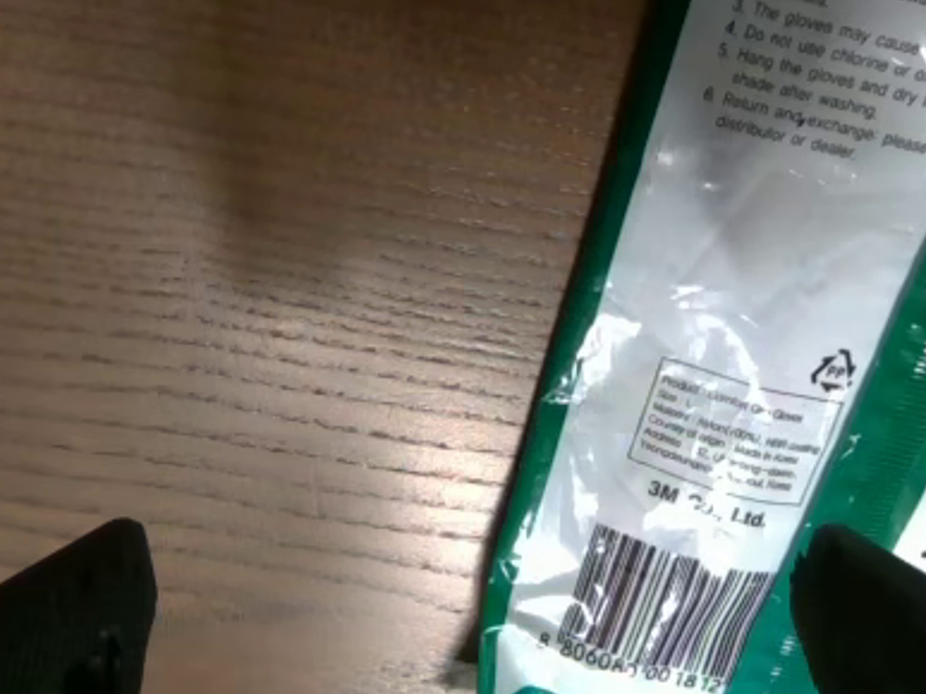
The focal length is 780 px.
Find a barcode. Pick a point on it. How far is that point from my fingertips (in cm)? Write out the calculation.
Where the fingertips would meet: at (461, 565), depth ≈ 9.5 cm
Barcode: at (663, 613), depth ≈ 15.2 cm
Forward = object depth - fingertip depth = 15.2 - 9.5 = 5.7 cm
Right of the fingertips ≈ 3.9 cm
Down from the fingertips ≈ 3.0 cm
Distance = √(forward² + right² + down²) = √(5.7² + 3.9² + 3.0²) = 7.5 cm
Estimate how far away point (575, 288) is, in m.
0.144
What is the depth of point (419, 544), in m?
0.163
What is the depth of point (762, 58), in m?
0.121
